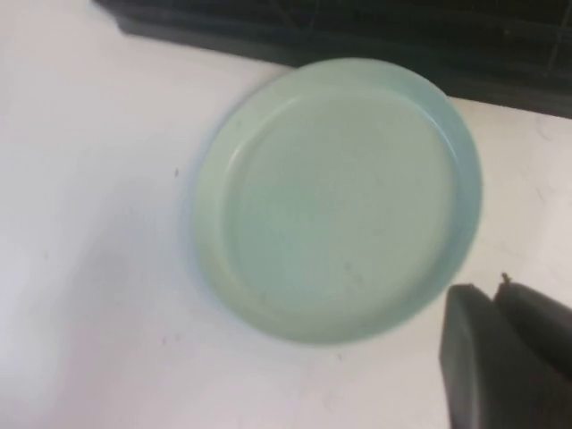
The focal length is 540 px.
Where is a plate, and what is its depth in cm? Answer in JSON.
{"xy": [336, 202], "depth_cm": 35.6}
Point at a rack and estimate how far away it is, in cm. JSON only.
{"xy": [358, 27], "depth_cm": 34.6}
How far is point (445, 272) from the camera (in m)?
0.317
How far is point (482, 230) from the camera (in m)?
0.315
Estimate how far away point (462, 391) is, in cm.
10.0
